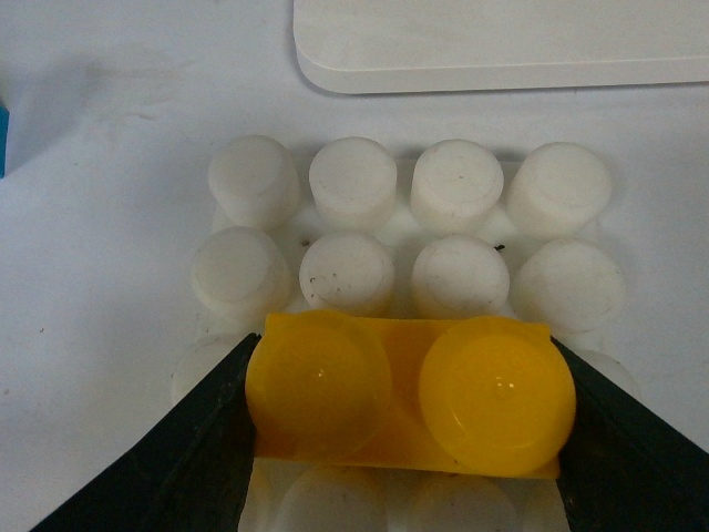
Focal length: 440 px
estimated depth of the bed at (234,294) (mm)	no bed in this image
pixel of the yellow block	(407,399)
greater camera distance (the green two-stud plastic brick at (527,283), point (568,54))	not found
